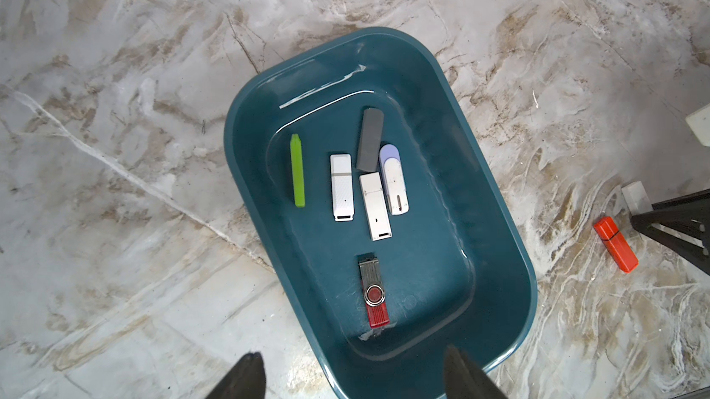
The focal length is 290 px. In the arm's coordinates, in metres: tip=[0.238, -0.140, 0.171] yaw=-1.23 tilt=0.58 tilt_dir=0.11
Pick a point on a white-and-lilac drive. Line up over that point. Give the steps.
White-and-lilac drive: at (393, 179)
Where the gripper would land: (329, 279)
Gap right in the image ≈ 0.056 m
Gap up in the image ≈ 0.082 m
Image right, in the arm's axes = (cos(yaw), sin(yaw)) = (cos(-1.23), sin(-1.23)) = (0.334, -0.942)
Image up, in the arm's axes = (-sin(yaw), cos(yaw)) = (0.942, 0.334)
Move = gap right × image right + gap up × image up = 0.056 × (0.334, -0.942) + 0.082 × (0.942, 0.334) = (0.096, -0.025) m
Goal = tip + move = (0.238, -0.140) + (0.096, -0.025) = (0.334, -0.165) m
Length of the move = √(0.096² + (-0.025)²) = 0.099 m
Lined up already (within 0.02 m)? 0.099 ≥ 0.02, so no
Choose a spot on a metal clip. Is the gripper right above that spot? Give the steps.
Metal clip: at (373, 294)
Where the gripper would land: (329, 279)
Gap right in the image ≈ 0.038 m
Gap up in the image ≈ -0.011 m
Image right, in the arm's axes = (cos(yaw), sin(yaw)) = (cos(-1.23), sin(-1.23)) = (0.334, -0.942)
Image up, in the arm's axes = (-sin(yaw), cos(yaw)) = (0.942, 0.334)
Move = gap right × image right + gap up × image up = 0.038 × (0.334, -0.942) + (-0.011) × (0.942, 0.334) = (0.002, -0.039) m
Goal = tip + move = (0.238, -0.140) + (0.002, -0.039) = (0.240, -0.179) m
Length of the move = √(0.002² + (-0.039)²) = 0.039 m
Lined up (within 0.02 m)? 0.039 ≥ 0.02, so no
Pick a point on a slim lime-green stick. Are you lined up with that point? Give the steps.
Slim lime-green stick: at (297, 171)
Where the gripper would land: (329, 279)
Gap right in the image ≈ -0.028 m
Gap up in the image ≈ 0.085 m
Image right, in the arm's axes = (cos(yaw), sin(yaw)) = (cos(-1.23), sin(-1.23)) = (0.334, -0.942)
Image up, in the arm's axes = (-sin(yaw), cos(yaw)) = (0.942, 0.334)
Move = gap right × image right + gap up × image up = -0.028 × (0.334, -0.942) + 0.085 × (0.942, 0.334) = (0.071, 0.055) m
Goal = tip + move = (0.238, -0.140) + (0.071, 0.055) = (0.309, -0.085) m
Length of the move = √(0.071² + 0.055²) = 0.090 m
Lined up (within 0.02 m)? 0.090 ≥ 0.02, so no
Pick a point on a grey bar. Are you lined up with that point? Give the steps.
Grey bar: at (371, 139)
Where the gripper would land: (329, 279)
Gap right in the image ≈ 0.036 m
Gap up in the image ≈ 0.116 m
Image right, in the arm's axes = (cos(yaw), sin(yaw)) = (cos(-1.23), sin(-1.23)) = (0.334, -0.942)
Image up, in the arm's axes = (-sin(yaw), cos(yaw)) = (0.942, 0.334)
Move = gap right × image right + gap up × image up = 0.036 × (0.334, -0.942) + 0.116 × (0.942, 0.334) = (0.121, 0.005) m
Goal = tip + move = (0.238, -0.140) + (0.121, 0.005) = (0.359, -0.135) m
Length of the move = √(0.121² + 0.005²) = 0.121 m
Lined up (within 0.02 m)? 0.121 ≥ 0.02, so no
